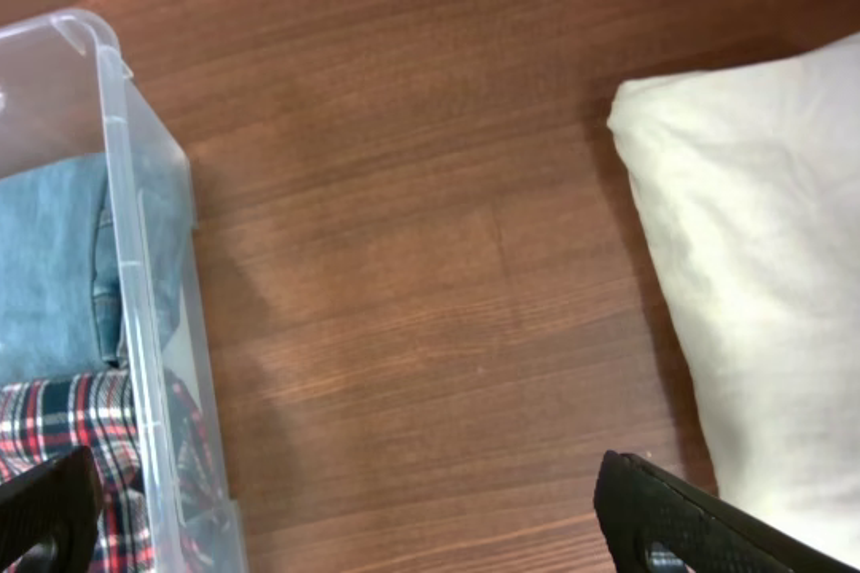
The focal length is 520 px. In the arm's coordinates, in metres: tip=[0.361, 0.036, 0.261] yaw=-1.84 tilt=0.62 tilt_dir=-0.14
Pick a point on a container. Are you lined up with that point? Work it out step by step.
Container: pixel (16, 97)
Spot straight below the gripper: (396, 405)
Gap right in the picture ≈ -0.238 m
Gap up in the picture ≈ 0.194 m
Picture right, in the arm's axes = (cos(yaw), sin(yaw)) = (cos(-1.84), sin(-1.84)) = (-0.266, -0.964)
Picture up, in the arm's axes = (-sin(yaw), cos(yaw)) = (0.964, -0.266)
Move = gap right · picture right + gap up · picture up = -0.238 · (-0.266, -0.964) + 0.194 · (0.964, -0.266) = (0.250, 0.178) m
New position = tip + move = (0.361, 0.036) + (0.250, 0.178) = (0.611, 0.214) m
Length of the move = √(0.250² + 0.178²) = 0.307 m
Lined up (within 0.02 m)? 0.307 ≥ 0.02, so no
